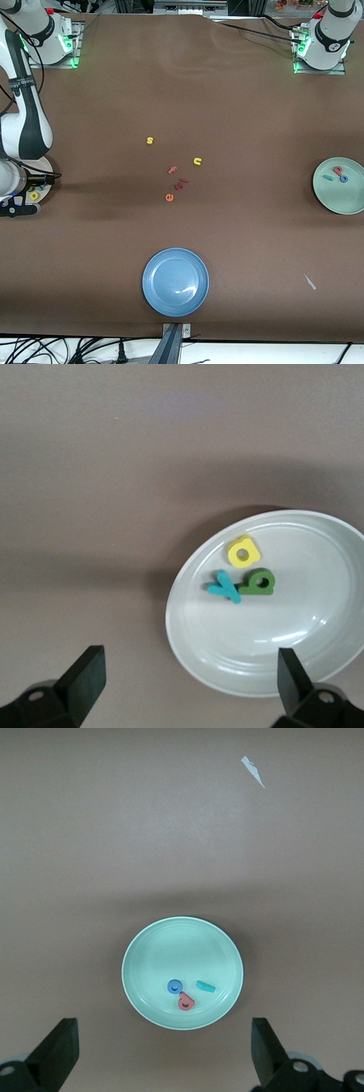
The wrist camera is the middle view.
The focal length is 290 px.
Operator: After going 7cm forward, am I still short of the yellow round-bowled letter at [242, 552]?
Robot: yep
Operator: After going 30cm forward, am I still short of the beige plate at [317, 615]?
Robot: nope
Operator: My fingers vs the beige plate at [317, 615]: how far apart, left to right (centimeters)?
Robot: My estimate is 11.5cm right.
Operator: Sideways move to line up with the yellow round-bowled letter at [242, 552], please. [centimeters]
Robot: Approximately 3.6cm right.
